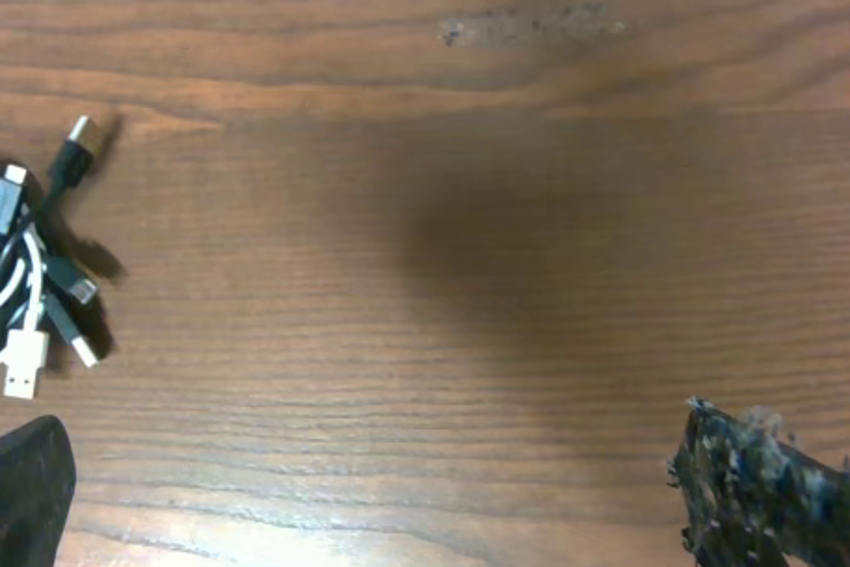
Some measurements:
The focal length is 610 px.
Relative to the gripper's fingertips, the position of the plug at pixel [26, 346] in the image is higher.
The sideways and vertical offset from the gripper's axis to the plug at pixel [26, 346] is 5.2 inches left and 2.2 inches down.
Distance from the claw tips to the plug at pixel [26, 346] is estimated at 7.4 inches.
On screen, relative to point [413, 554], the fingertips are higher.
